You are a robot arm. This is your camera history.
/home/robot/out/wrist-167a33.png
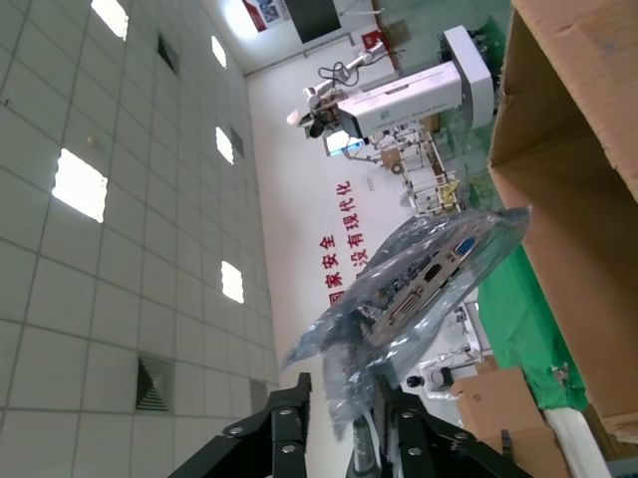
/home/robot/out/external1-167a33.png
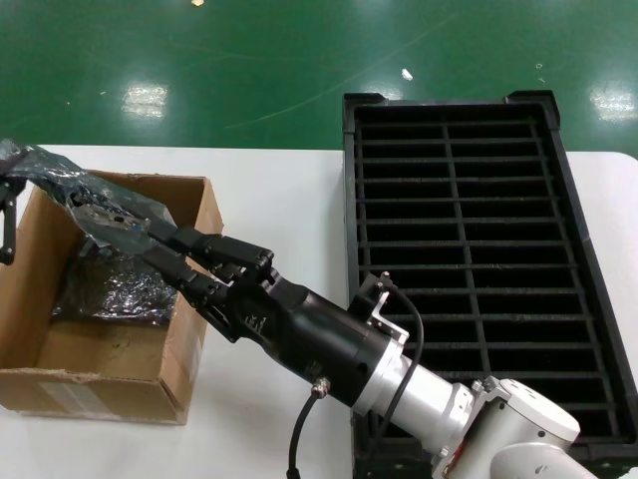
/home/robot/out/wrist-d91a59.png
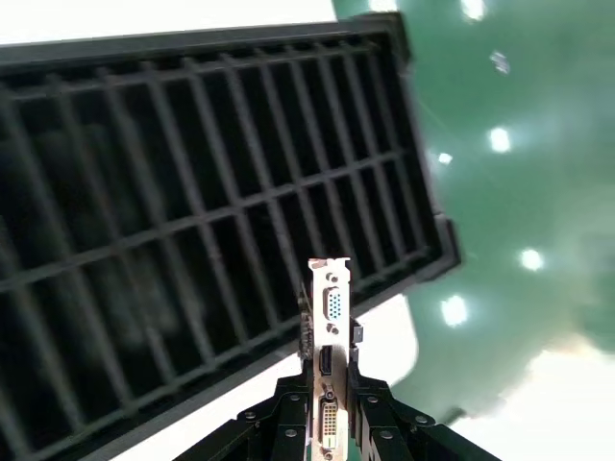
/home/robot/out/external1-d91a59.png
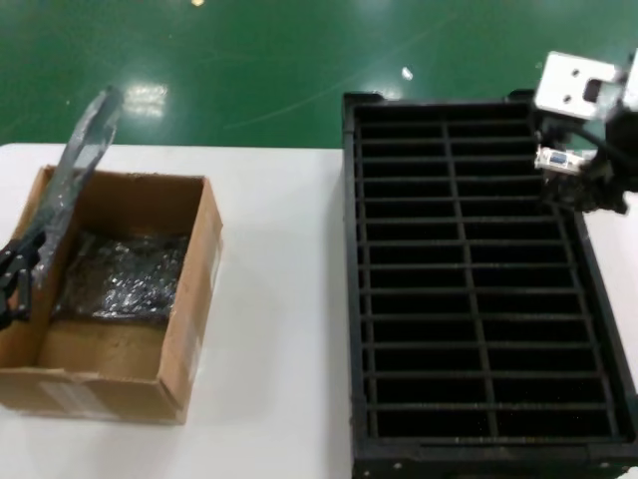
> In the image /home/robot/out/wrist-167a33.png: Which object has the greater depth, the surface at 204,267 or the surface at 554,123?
The surface at 204,267.
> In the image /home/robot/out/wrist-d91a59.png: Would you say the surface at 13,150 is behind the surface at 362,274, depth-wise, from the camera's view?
No.
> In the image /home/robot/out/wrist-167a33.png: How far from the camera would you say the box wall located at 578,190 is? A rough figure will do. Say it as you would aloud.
Forty-four centimetres.
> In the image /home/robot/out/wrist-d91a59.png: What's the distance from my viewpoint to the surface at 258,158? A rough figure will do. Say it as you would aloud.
Forty-one centimetres.
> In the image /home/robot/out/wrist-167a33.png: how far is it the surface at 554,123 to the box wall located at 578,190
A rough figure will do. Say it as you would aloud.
Nine centimetres.
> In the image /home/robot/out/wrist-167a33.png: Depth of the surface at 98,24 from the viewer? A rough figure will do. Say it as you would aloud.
Four hundred fifty-seven centimetres.
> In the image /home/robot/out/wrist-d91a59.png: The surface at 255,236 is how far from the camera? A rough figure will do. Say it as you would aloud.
Forty-two centimetres.
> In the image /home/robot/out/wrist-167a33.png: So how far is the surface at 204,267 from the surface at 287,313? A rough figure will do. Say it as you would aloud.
One hundred ninety-seven centimetres.
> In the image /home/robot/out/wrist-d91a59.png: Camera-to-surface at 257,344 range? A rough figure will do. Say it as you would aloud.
Forty-one centimetres.
